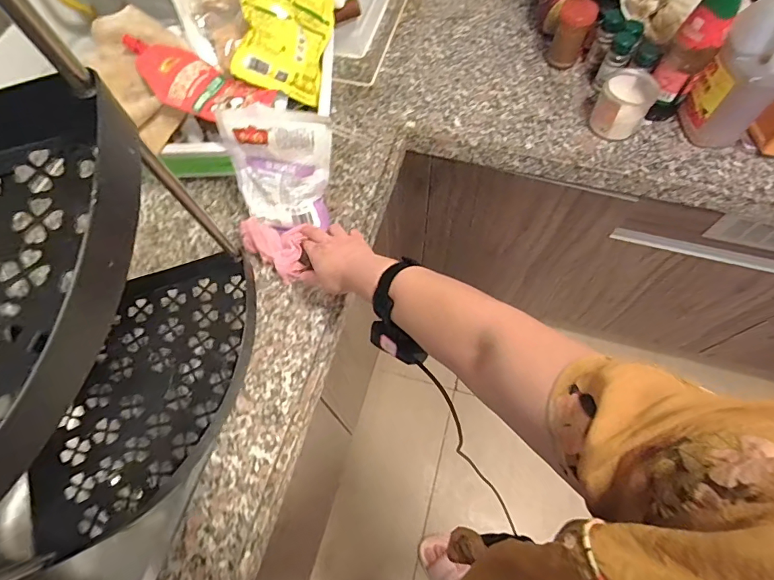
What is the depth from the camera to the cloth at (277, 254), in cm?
66.8
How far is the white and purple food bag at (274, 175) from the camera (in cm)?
63.3
